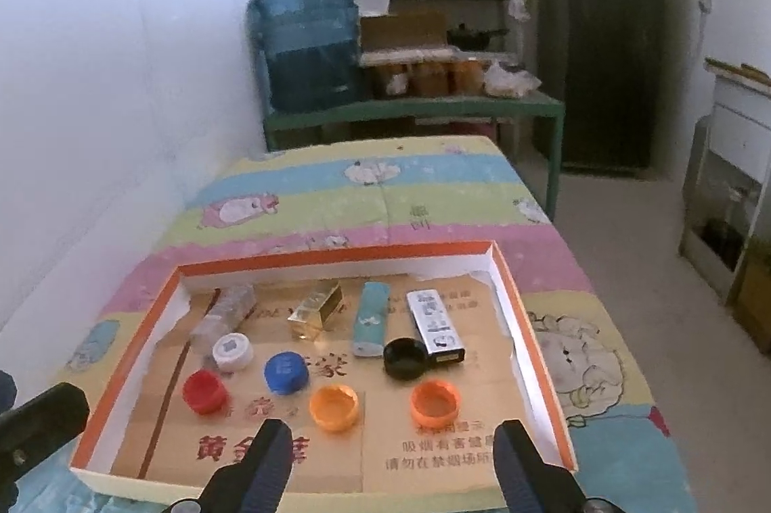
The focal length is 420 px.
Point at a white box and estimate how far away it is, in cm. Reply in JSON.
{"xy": [436, 325], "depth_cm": 30.0}
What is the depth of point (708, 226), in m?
1.20
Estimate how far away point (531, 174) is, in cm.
188.5
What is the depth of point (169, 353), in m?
0.30
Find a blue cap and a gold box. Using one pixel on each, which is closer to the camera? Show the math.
Blue cap: at (285, 373), depth: about 26.8 cm
Gold box: at (315, 311), depth: about 31.2 cm
Comparison: 26.8 < 31.2
Closer to the camera: blue cap
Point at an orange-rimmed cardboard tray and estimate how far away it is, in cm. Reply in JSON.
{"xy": [529, 343], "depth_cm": 26.7}
